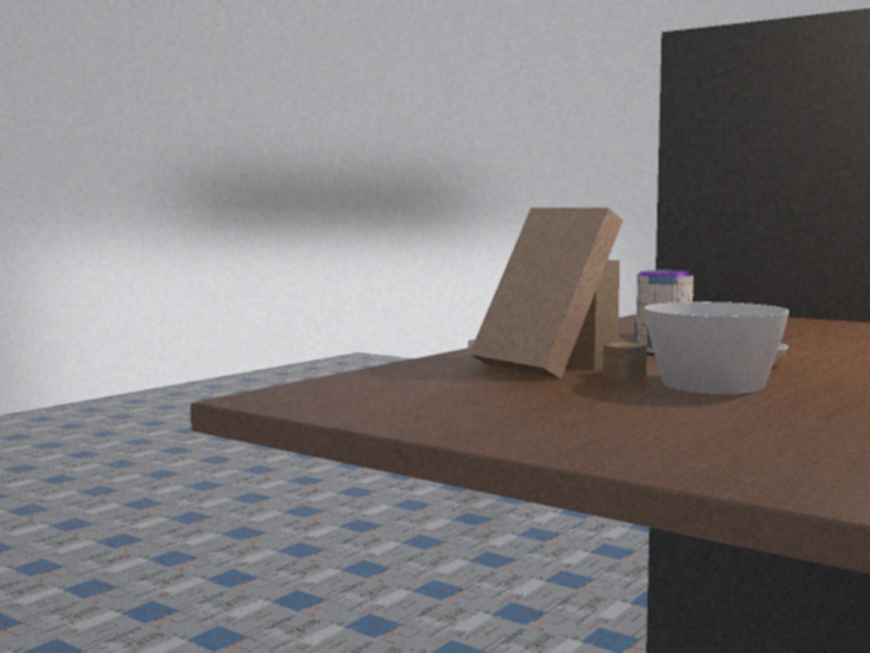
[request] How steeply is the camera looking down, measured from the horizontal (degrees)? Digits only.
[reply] 7
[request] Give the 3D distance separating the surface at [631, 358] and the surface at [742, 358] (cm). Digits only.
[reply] 14.1
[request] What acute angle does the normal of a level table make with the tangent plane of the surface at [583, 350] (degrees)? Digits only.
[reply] 0
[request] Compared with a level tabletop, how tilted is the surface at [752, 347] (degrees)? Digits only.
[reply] 75
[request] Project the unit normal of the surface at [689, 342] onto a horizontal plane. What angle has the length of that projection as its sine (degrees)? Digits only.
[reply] 76
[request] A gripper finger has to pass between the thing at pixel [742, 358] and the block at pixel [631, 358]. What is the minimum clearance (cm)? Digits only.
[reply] 1.8
